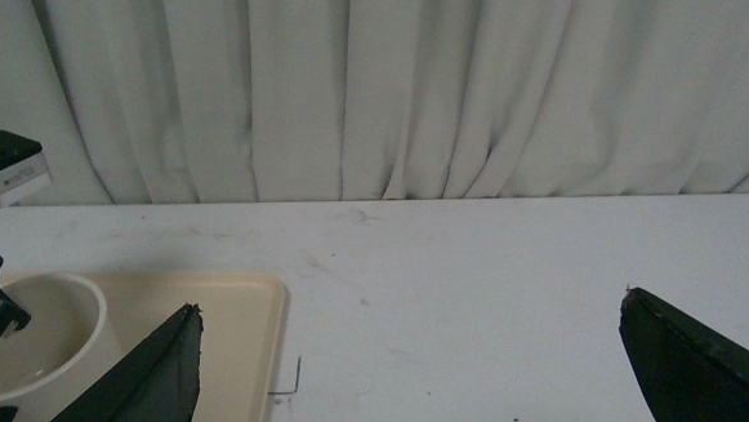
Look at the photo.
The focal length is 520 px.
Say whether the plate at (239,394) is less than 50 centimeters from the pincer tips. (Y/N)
Y
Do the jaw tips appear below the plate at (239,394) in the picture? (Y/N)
N
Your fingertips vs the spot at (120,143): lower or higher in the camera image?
lower
